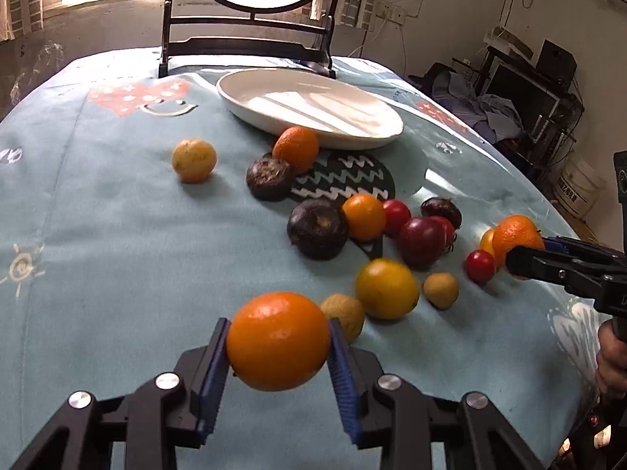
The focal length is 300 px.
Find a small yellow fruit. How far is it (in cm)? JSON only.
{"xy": [344, 308], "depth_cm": 16.3}
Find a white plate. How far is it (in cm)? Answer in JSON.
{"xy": [273, 100], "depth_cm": 40.0}
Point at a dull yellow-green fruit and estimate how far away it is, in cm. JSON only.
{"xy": [194, 158], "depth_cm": 23.6}
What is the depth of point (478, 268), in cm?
21.8
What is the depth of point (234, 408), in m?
0.136
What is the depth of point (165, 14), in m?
0.400
